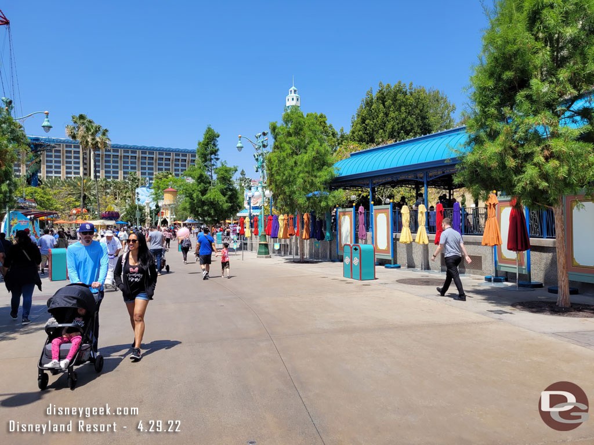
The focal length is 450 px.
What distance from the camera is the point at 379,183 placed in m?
21.8

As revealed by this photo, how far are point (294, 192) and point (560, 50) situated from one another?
44.4 ft

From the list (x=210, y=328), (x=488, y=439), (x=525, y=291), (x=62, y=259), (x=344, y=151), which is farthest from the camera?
(x=344, y=151)

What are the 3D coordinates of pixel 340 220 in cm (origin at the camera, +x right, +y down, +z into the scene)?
(205, -9, 2084)

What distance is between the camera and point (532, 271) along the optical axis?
12.3 meters

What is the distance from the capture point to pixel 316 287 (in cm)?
1238

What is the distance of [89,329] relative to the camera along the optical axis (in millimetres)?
5320

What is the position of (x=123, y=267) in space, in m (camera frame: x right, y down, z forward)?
(-2.33, 0.61, 6.00)

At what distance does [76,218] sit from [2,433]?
7863 centimetres

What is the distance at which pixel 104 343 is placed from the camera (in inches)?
273

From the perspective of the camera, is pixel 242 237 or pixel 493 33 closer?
pixel 493 33

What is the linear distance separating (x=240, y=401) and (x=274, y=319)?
12.4ft

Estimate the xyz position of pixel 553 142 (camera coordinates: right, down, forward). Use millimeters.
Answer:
(4430, -1380, 7711)

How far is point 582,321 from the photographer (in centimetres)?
768

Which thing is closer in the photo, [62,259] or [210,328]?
[210,328]

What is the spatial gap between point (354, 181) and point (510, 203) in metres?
11.2

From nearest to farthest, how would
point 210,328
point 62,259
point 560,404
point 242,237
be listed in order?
point 560,404
point 210,328
point 62,259
point 242,237

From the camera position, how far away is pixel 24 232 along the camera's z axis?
8.65 metres

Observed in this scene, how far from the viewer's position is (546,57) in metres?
8.10

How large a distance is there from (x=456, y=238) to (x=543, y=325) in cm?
306

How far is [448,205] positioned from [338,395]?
14074 millimetres

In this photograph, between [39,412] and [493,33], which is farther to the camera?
[493,33]

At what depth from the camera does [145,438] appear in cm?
373
